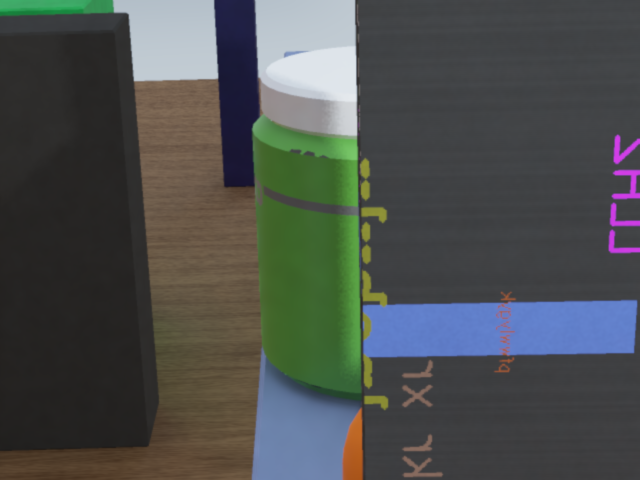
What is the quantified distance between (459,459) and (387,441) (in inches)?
0.52

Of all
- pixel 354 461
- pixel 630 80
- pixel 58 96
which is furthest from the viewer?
pixel 58 96

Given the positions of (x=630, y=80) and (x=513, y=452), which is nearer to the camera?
(x=630, y=80)

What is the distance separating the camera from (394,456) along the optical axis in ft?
0.723

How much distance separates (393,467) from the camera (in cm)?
22.1

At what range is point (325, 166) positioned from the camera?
399mm

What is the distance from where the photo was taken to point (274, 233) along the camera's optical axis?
0.424 m

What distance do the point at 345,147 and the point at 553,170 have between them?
0.199m

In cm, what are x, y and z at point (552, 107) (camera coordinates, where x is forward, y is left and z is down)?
(19.8, -3.7, -2.1)

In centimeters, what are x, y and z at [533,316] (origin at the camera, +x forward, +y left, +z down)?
(21.1, -3.6, 1.3)

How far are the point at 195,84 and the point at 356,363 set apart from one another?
444.7 centimetres

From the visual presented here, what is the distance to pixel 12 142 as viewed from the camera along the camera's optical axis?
6.478 feet

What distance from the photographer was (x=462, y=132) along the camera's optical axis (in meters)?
0.200

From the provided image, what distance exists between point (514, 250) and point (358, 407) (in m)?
0.228

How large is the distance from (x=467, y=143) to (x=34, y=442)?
2.058 m

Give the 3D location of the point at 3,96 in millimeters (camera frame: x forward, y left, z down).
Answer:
(1949, 493, -224)

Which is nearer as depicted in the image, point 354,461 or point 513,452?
point 513,452

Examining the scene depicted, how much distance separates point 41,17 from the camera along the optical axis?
2041mm

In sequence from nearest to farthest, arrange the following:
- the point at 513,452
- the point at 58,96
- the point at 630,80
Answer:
the point at 630,80 < the point at 513,452 < the point at 58,96

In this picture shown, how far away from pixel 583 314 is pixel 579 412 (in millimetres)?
18

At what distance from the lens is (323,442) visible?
1.327 ft

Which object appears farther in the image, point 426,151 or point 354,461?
point 354,461

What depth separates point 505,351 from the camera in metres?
0.213
